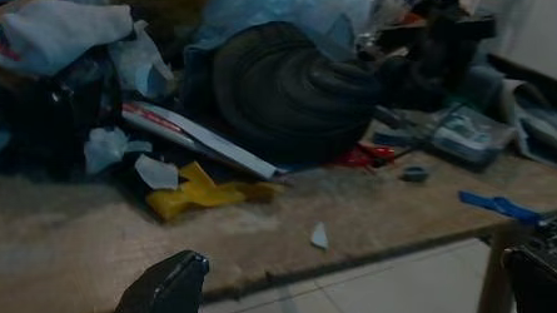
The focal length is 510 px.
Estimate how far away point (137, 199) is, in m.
0.279
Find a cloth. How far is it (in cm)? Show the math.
Pixel: (51, 31)
Opposite edges: (15, 52), (107, 6)
Apparent size = √((107 − 15)² + (52 − 6)²) = 103 px
Physical size ≈ 5.8 cm
Distance = focal length × physical size / apparent size = 510 × 5.8 / 103 = 28.7 cm
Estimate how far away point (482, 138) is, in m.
0.458
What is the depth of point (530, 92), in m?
0.584
